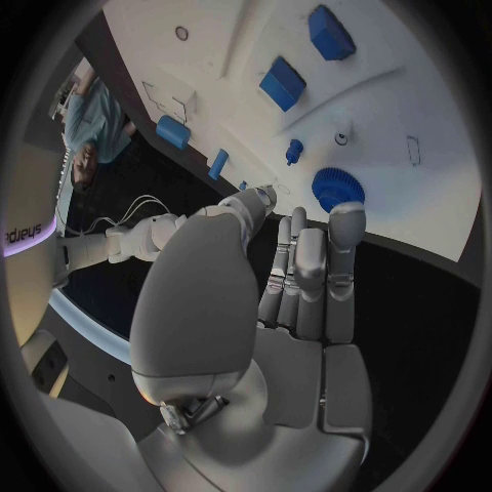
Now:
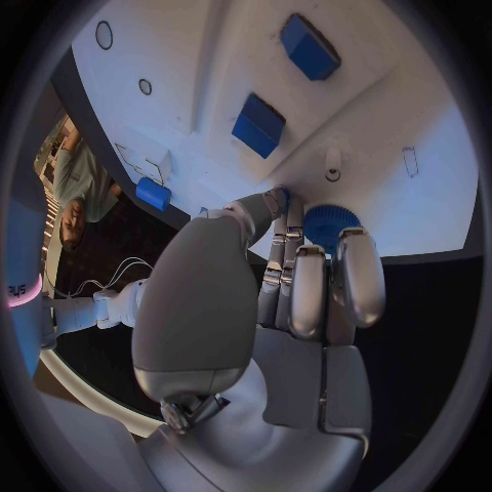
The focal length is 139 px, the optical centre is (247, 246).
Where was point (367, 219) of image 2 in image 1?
[370, 192]
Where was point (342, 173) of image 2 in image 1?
[350, 140]
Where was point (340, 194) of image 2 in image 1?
[347, 160]
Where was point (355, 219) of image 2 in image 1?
[358, 187]
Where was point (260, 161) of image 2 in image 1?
[280, 113]
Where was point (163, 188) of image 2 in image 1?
[184, 127]
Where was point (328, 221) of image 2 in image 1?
[334, 182]
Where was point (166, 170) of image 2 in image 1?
[190, 110]
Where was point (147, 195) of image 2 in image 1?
[167, 133]
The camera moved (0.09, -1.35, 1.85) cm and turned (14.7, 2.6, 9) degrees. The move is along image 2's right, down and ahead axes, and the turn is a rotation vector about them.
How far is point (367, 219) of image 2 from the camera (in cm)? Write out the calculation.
Same point in image 1: (370, 192)
Lens distortion: too large to triangulate
Estimated depth ≈ 10.0 cm
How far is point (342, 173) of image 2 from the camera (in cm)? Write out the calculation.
Same point in image 1: (350, 140)
Lens distortion: too large to triangulate
Estimated depth ≈ 7.8 cm
